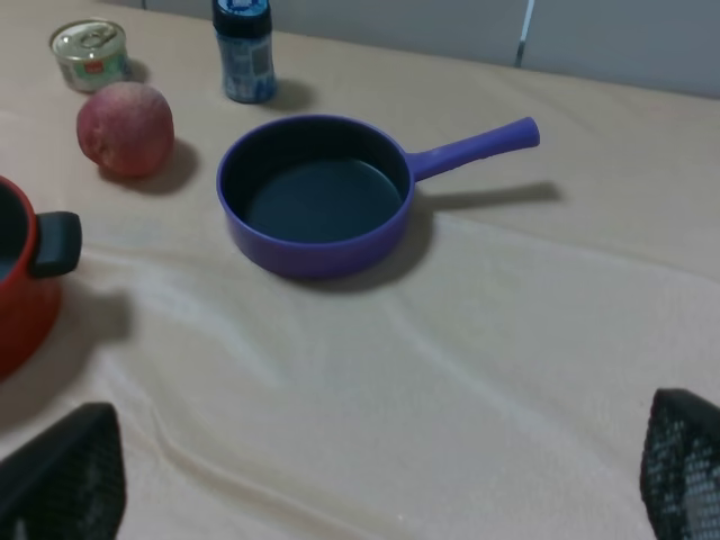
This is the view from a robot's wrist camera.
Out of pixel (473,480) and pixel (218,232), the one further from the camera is pixel (218,232).
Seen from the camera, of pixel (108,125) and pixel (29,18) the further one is pixel (29,18).
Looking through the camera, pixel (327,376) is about 42.1 centimeters away.
